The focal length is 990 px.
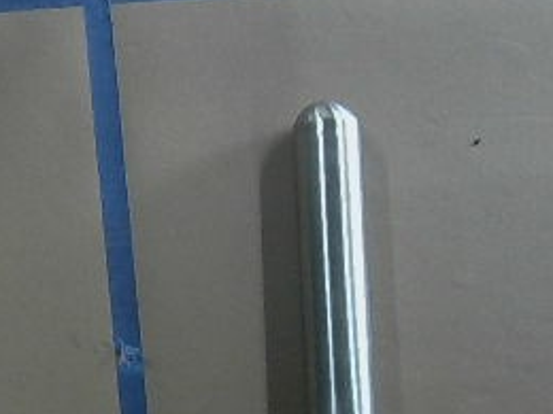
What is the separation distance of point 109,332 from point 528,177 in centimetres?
16.7

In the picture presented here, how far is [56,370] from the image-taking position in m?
0.351

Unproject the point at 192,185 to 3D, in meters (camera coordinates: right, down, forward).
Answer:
(-0.031, -0.008, 0.363)

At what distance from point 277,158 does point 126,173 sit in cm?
5.6

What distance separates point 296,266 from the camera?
1.201 ft

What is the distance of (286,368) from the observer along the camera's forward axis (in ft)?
1.190

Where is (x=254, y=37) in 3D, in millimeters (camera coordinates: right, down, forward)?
(-9, -63, 370)

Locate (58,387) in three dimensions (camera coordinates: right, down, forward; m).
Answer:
(-0.079, 0.065, 0.350)

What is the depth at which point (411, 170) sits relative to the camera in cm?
37.5

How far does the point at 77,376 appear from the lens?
0.352 m

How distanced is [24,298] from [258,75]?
11.8 cm

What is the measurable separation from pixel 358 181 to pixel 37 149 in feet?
0.383

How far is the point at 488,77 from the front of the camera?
38.2 centimetres

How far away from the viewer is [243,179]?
0.365 metres

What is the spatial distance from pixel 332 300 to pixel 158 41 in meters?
0.114

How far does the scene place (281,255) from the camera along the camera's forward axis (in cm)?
36.5

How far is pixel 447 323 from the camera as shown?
0.373 meters

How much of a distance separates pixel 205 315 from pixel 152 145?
0.065 m
